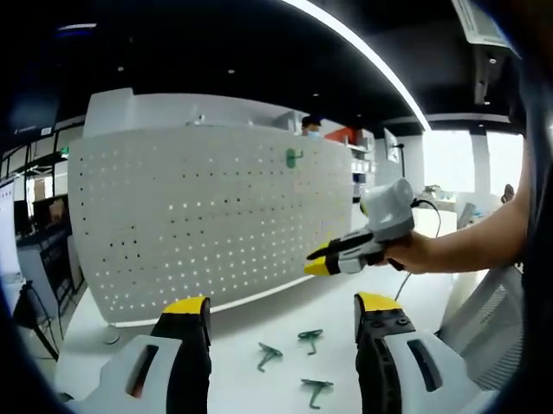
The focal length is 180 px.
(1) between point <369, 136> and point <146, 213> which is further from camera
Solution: point <369, 136>
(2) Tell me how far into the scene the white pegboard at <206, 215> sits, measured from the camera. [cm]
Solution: around 31.8 centimeters
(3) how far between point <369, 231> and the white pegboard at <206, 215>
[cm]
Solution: around 27.9 centimeters
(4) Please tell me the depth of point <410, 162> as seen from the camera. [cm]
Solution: around 405.3 centimeters
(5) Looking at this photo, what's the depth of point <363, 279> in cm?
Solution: around 43.5 centimeters
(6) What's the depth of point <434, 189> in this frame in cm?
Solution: around 263.4 centimeters
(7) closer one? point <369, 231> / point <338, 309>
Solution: point <369, 231>
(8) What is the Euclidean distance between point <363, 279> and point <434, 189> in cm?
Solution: around 367.0 centimeters
